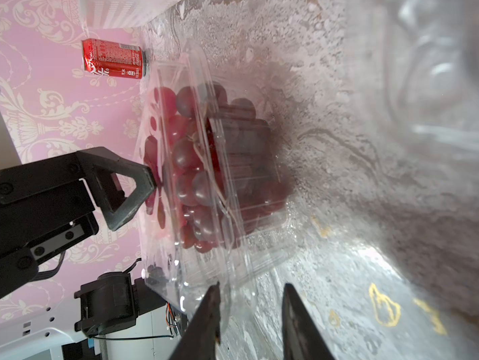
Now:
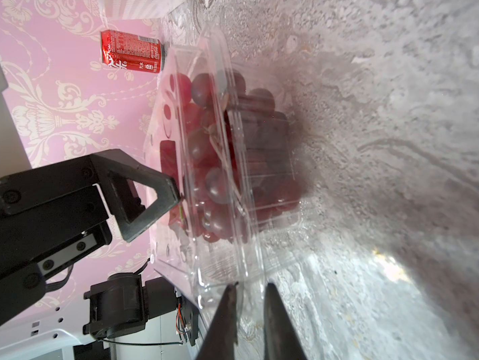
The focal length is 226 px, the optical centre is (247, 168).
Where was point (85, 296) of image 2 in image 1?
[76, 295]
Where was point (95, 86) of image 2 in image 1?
[77, 92]
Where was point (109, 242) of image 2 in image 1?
[96, 232]
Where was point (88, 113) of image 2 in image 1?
[72, 119]
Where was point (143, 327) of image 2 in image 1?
[134, 323]
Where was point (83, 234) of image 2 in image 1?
[71, 224]
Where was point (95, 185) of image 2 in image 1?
[81, 180]
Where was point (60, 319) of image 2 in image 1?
[52, 318]
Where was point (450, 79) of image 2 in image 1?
[347, 83]
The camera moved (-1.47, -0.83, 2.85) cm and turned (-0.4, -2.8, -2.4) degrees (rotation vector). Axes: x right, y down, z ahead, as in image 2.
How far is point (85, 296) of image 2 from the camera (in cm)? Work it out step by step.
In image 1: (76, 295)
Lens distortion: small, but non-square pixels can throw off triangulation
Depth ≈ 36.8 cm
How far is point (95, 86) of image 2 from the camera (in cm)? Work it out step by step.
In image 1: (77, 92)
Lens distortion: small, but non-square pixels can throw off triangulation
Depth ≈ 57.8 cm
